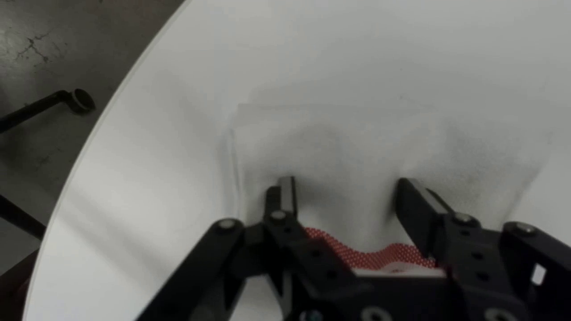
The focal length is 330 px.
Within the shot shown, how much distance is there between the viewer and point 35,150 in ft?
3.189

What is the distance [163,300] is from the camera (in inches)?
3.24

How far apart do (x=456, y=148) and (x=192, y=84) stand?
134 millimetres

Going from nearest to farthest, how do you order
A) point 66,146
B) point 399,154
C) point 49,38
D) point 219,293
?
point 219,293 < point 399,154 < point 49,38 < point 66,146

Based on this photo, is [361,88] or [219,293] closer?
[219,293]

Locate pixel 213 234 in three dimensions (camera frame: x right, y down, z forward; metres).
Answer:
(-0.025, 0.025, 0.111)

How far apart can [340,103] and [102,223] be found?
150mm

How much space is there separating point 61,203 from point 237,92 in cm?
11.9

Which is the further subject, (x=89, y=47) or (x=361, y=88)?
(x=89, y=47)

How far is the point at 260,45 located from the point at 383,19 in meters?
0.061

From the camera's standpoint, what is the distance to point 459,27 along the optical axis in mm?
158

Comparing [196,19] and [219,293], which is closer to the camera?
[219,293]

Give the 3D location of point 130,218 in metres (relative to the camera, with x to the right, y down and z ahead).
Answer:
(-0.089, 0.032, 0.187)

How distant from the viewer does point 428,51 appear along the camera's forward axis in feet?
0.529

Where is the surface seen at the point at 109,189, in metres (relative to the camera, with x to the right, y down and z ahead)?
(-0.099, 0.015, 0.183)

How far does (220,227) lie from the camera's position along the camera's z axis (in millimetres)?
114

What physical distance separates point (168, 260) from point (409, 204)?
0.139 meters

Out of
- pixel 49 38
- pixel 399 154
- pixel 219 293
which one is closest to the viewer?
pixel 219 293

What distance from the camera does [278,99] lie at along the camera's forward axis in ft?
0.554

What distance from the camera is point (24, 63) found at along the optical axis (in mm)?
901

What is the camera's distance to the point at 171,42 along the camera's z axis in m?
0.163

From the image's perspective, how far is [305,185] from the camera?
0.162m
